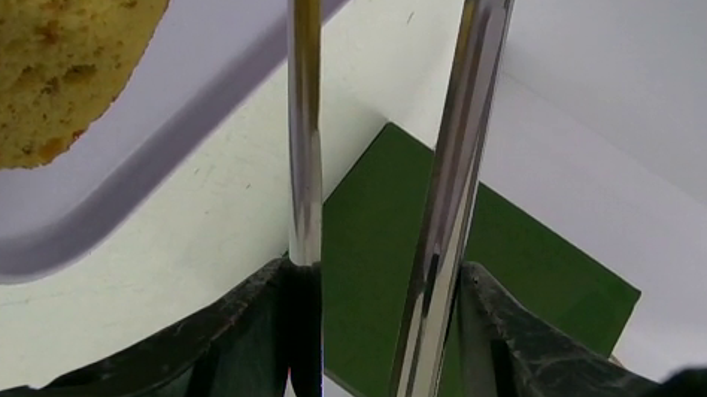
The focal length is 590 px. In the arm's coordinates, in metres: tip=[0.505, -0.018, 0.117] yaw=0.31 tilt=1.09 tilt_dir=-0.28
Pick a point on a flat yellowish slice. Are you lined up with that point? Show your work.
Flat yellowish slice: pixel (35, 8)
Where the gripper would land, going straight down: (89, 89)
Error right in the image ≈ 0.005 m, ignoring height (the point only appears left of the landing spot because of the viewpoint)
Error up in the image ≈ 0.061 m
Image right, in the arm's axes = (cos(yaw), sin(yaw)) = (cos(0.31), sin(0.31)) = (0.952, 0.305)
Image up, in the arm's axes = (-sin(yaw), cos(yaw)) = (-0.305, 0.952)
Move = error right × image right + error up × image up = 0.005 × (0.952, 0.305) + 0.061 × (-0.305, 0.952) = (-0.014, 0.060) m
Goal = tip + move = (0.505, -0.018) + (-0.014, 0.060) = (0.491, 0.042) m
Length of the move = √((-0.014)² + 0.060²) = 0.062 m
Lined up (within 0.02 m)? 0.062 ≥ 0.02, so no
